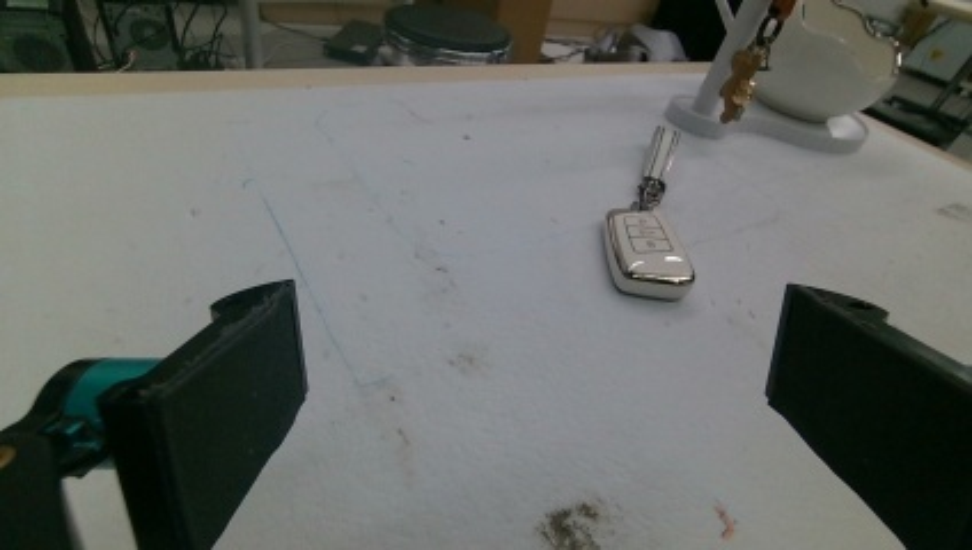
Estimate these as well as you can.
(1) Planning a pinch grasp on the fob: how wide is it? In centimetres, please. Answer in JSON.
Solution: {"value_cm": 4.0}
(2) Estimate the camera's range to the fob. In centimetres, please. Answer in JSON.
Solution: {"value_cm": 24.6}
